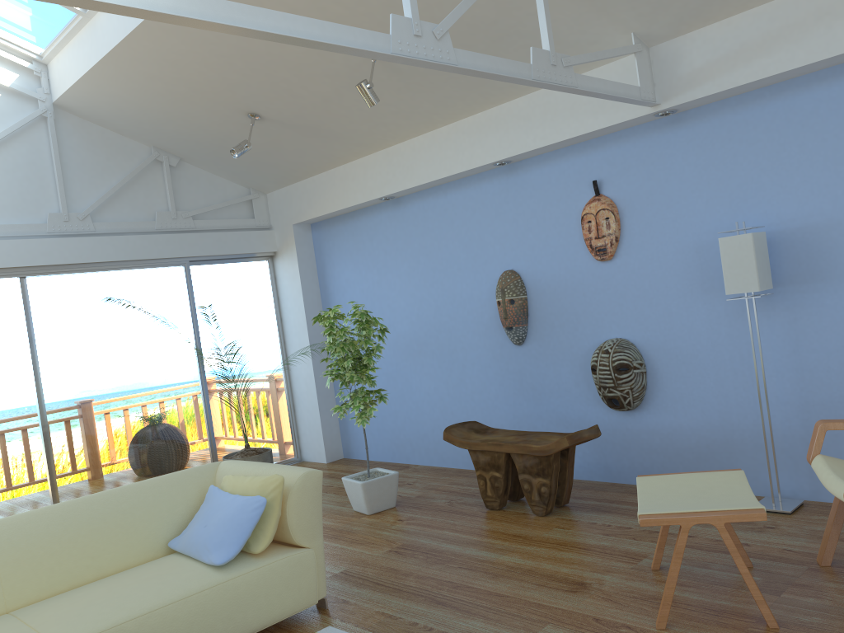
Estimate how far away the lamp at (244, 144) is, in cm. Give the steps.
Edges: (258, 114), (235, 158)
Actual size ≈ 36.7 cm
Size in the image = √((258 − 235)² + (158 − 114)²) = 50 px
Focal length ≈ 730 px
Depth = focal length × actual size ÷ size in the image = 730 × 36.7 ÷ 50 = 535.8 cm
